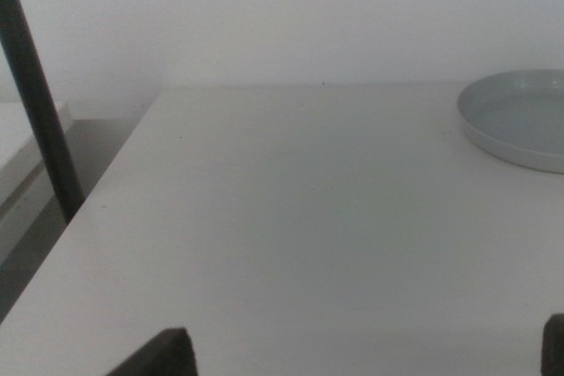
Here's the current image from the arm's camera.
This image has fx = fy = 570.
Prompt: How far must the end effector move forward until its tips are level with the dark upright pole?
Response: 30 centimeters

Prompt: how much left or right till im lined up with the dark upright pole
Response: 23 centimeters to the left

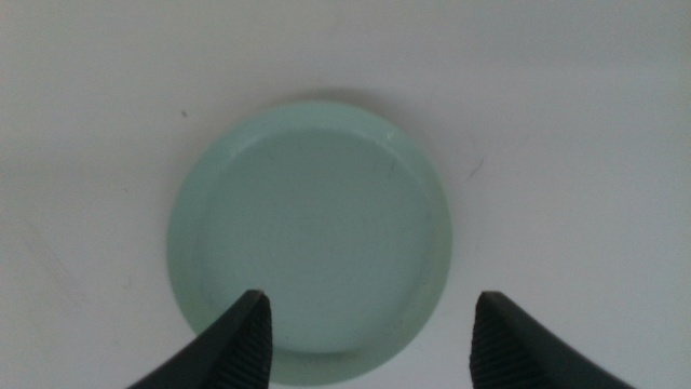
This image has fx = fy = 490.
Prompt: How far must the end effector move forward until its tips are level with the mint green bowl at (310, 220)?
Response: 20 centimeters

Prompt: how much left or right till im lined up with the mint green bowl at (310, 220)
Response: 3 centimeters to the left

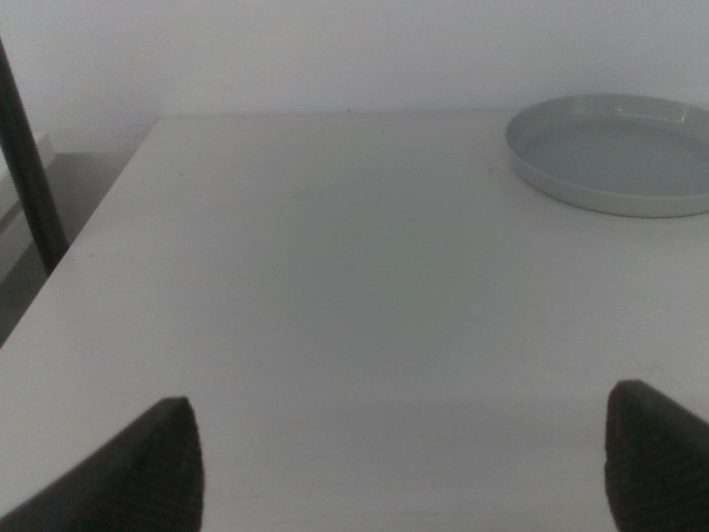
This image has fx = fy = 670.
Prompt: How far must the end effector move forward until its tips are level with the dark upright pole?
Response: 30 centimeters

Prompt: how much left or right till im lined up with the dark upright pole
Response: 23 centimeters to the left

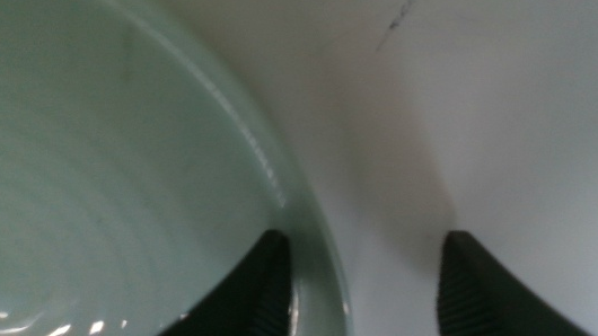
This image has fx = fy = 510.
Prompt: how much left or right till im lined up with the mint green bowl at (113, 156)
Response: 6 centimeters to the left

